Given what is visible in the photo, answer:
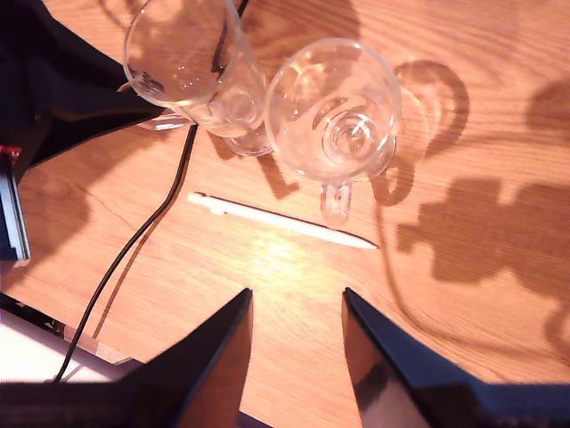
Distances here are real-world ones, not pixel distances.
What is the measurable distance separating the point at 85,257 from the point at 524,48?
36.9 centimetres

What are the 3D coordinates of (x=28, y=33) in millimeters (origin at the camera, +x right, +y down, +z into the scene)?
(-115, -79, 178)

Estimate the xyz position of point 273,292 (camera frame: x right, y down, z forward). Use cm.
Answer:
(-1.3, 6.0, 30.9)

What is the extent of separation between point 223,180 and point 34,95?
6.60 inches

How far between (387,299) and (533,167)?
12.9 cm

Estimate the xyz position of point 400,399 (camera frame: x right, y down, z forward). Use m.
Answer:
(0.022, 0.037, 0.081)

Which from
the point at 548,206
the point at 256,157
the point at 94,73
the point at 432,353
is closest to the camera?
the point at 432,353

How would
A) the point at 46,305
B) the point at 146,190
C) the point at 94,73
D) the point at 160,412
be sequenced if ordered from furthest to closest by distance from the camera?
1. the point at 46,305
2. the point at 146,190
3. the point at 94,73
4. the point at 160,412

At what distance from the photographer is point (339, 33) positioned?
0.293 metres

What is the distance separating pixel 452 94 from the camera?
0.274m

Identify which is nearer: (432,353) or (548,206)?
(432,353)

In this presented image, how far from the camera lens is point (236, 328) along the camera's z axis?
0.103 metres

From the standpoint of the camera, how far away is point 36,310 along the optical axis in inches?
15.71

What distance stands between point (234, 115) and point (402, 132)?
4.88 inches

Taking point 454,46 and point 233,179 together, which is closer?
point 454,46

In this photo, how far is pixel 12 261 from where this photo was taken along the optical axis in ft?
0.495

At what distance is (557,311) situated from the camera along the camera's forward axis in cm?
26.0

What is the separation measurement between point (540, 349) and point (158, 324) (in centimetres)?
27.9

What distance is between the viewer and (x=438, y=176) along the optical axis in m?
0.277

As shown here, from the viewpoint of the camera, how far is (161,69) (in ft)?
0.749

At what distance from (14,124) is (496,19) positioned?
281mm

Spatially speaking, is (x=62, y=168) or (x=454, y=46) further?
(x=62, y=168)

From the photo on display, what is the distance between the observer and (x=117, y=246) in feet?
1.126
